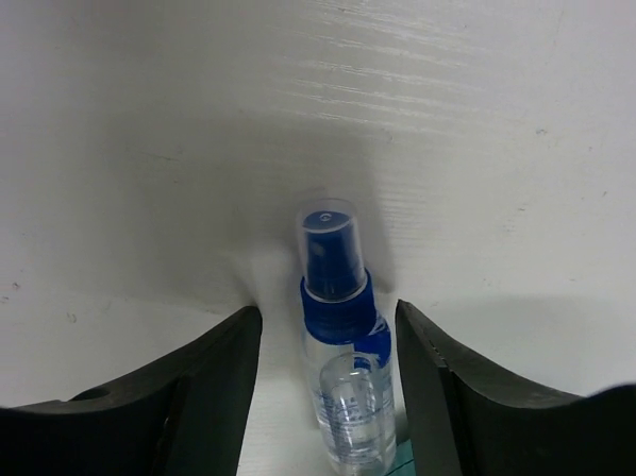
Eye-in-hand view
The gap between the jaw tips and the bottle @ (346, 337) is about 1.6 cm.
